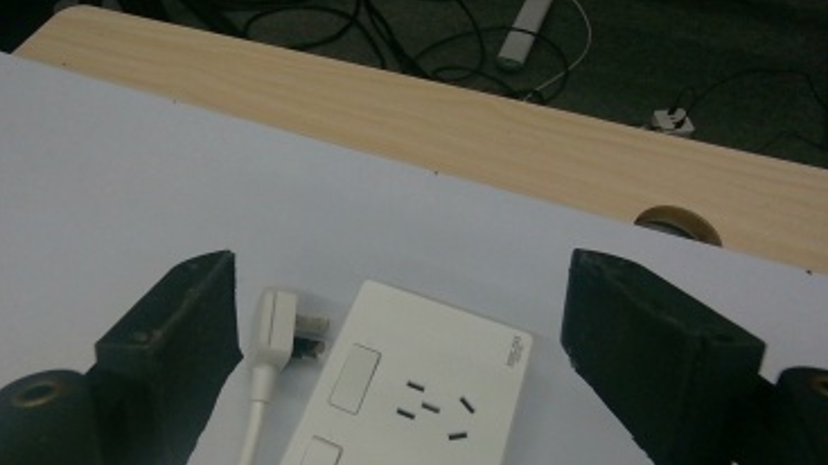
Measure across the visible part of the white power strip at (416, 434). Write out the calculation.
True span ≈ 8.2 cm
Endpoints: (312, 399), (500, 462)
Apparent span = √((500 − 312)² + (462 − 399)²) = 198 px
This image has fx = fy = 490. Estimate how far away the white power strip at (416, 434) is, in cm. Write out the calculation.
Depth = focal length × true span / apparent span = 490 × 8.2 / 198 = 20.3 cm
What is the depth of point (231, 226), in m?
0.297
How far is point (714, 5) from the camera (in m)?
1.265
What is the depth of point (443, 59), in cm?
125.7
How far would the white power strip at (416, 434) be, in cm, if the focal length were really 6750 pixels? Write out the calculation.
Depth = focal length × true span / apparent span = 6750 × 8.2 / 198 = 279.5 cm
